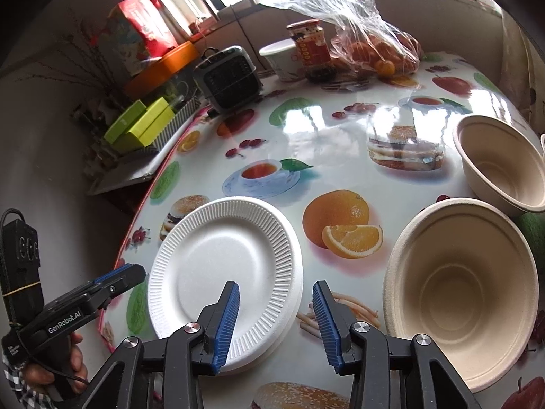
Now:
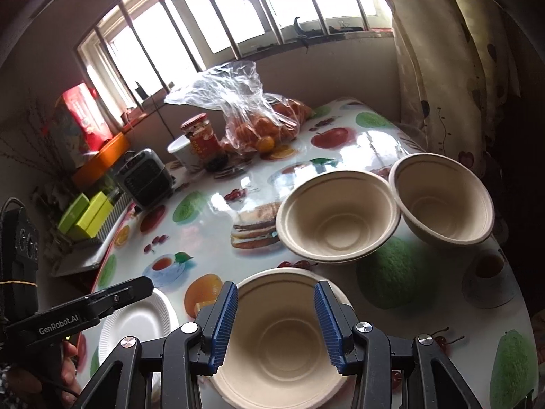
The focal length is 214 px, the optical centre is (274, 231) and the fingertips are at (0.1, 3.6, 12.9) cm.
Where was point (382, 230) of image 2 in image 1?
[532, 194]
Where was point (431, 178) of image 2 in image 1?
out of view
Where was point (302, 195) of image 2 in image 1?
[467, 128]
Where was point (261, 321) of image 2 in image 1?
[430, 263]
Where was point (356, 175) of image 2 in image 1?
[509, 130]
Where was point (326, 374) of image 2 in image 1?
[494, 337]
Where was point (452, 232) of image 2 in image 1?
out of view
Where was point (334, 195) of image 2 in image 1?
[488, 142]
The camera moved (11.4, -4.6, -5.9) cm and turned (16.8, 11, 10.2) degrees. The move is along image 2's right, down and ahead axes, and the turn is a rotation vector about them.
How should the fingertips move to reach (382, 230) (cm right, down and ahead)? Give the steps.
Same point in image 1: (532, 194)
Lens distortion: too large to triangulate
Depth by eye ≈ 19.9 cm
Right of the camera ≈ 11.1 cm
Down from the camera ≈ -0.2 cm
From the fingertips = (right, down, depth) - fingertips = (11.1, -0.2, 19.9) - (0.1, 3.6, 12.9) = (11.0, -3.8, 7.0) cm
Would closing now pinch that exact spot? no
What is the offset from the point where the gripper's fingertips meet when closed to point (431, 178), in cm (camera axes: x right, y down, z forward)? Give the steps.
Same point in image 1: out of view, so can't triangulate
Depth by eye ≈ 20.4 cm
Right of the camera ≈ 19.3 cm
Down from the camera ≈ -6.6 cm
From the fingertips = (right, down, depth) - fingertips = (19.3, -6.6, 20.4) - (0.1, 3.6, 12.9) = (19.2, -10.2, 7.5) cm
Would closing now pinch that exact spot? no
